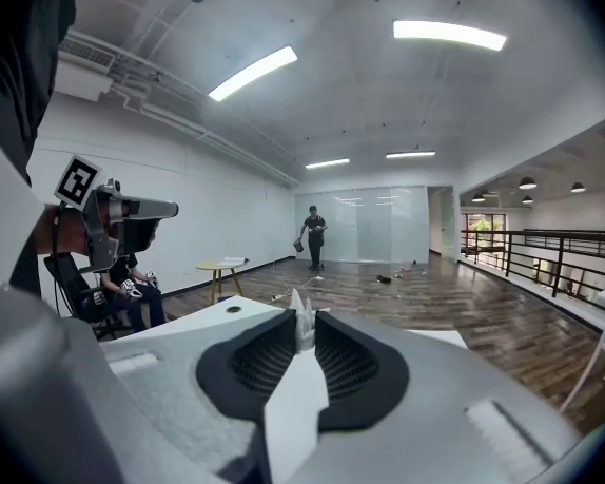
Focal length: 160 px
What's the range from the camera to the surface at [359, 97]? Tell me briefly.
Along the camera's viewing axis, the surface at [359, 97] is 91.0 inches out.
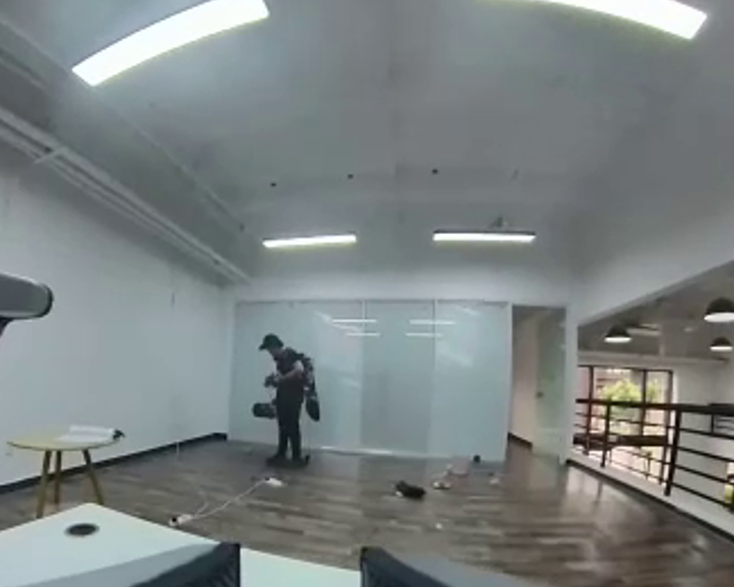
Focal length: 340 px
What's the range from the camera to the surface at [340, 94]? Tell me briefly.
Along the camera's viewing axis, the surface at [340, 94] is 122.6 inches out.
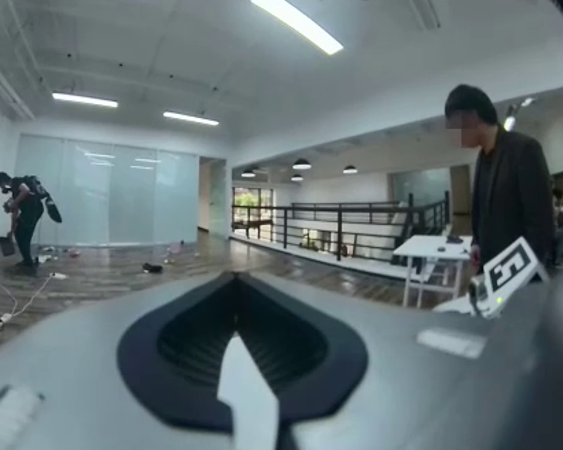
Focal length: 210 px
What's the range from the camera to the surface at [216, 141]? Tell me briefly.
Along the camera's viewing axis, the surface at [216, 141] is 192.1 inches out.
